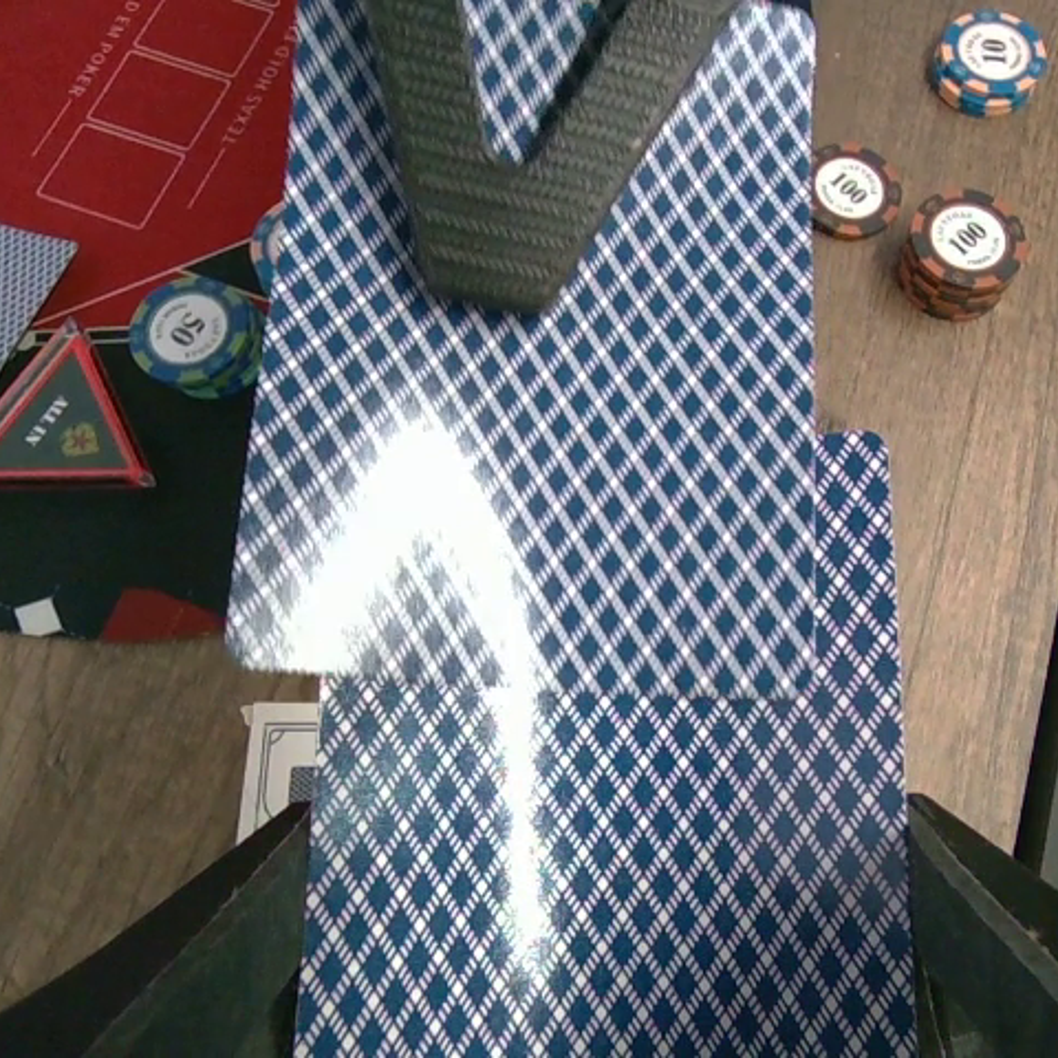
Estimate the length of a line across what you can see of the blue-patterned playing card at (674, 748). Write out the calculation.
Actual size ≈ 5.5 cm
Edge pixels: (321, 755), (899, 744)
Size in the image = √((899 - 321)² + (755 - 744)²) = 578 px
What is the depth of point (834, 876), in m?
0.079
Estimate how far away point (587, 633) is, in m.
0.085
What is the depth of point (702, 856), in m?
0.079
